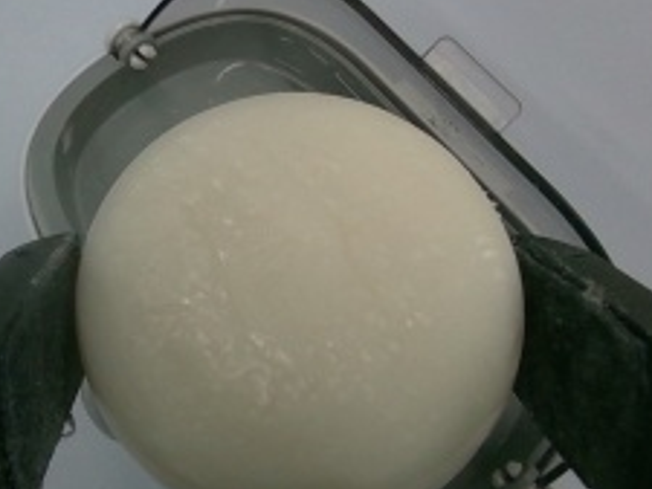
Q: Which is at a greater distance from the camera, the surface at (218, 15) or the surface at (88, 435)?
A: the surface at (88, 435)
Q: Camera-to-surface at (583, 99) range?
A: 18.4 centimetres
Q: I'm wondering how far the surface at (218, 15) is from the surface at (88, 435).
A: 11.6 centimetres
Q: distance between the surface at (583, 99) and the surface at (638, 183)?
A: 2.7 centimetres
Q: What's the camera depth reading for the surface at (604, 120)?
A: 18.3 centimetres
Q: The surface at (546, 169) is how far from the camera?
A: 18.0 centimetres
Q: I want to know how far the surface at (638, 27) is from the camera.
A: 18.8 centimetres
